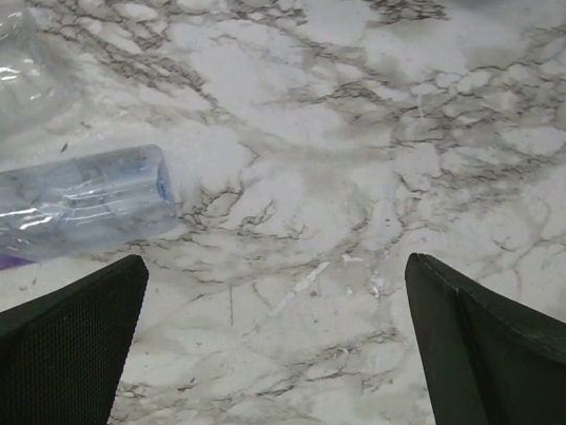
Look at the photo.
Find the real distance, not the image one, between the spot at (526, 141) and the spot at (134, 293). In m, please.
It comes to 0.379 metres.
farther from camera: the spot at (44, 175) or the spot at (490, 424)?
My answer is the spot at (44, 175).
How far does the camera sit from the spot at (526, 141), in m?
It's 0.399 metres away.
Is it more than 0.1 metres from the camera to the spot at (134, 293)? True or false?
true
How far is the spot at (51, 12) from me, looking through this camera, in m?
0.286 metres.
